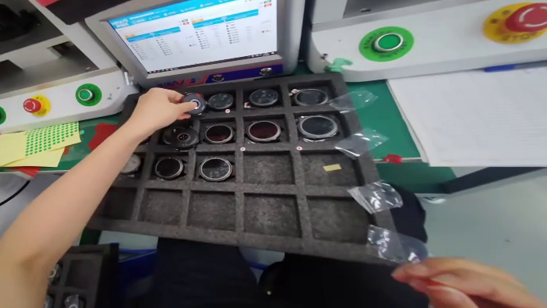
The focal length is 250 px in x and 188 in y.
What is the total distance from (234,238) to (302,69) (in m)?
0.368

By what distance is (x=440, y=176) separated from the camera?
3.186 ft

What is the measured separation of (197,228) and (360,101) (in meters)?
0.297

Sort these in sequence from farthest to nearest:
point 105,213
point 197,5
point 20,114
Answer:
point 20,114 → point 105,213 → point 197,5

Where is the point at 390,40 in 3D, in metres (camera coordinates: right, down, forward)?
(0.143, -0.198, 0.388)

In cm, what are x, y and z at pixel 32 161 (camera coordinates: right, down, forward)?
(-46.1, 3.2, 37.0)

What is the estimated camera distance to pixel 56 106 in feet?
1.247

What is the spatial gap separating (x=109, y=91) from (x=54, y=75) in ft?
0.586

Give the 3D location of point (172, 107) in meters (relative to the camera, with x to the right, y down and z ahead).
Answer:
(-0.122, -0.076, 0.294)

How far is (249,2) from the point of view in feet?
0.953

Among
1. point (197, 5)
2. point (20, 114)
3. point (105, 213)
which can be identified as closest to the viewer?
point (197, 5)

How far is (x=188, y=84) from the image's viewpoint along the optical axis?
1.385 feet

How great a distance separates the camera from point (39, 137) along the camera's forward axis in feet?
1.281

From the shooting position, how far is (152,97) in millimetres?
283

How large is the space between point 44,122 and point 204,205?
422mm

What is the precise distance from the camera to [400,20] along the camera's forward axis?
0.393 metres

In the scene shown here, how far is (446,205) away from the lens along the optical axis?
1.071 m

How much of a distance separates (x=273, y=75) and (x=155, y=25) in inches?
8.43

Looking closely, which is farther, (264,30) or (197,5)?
(264,30)

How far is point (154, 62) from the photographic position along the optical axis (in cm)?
36.0

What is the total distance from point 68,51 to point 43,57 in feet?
0.216

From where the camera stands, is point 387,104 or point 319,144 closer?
point 319,144
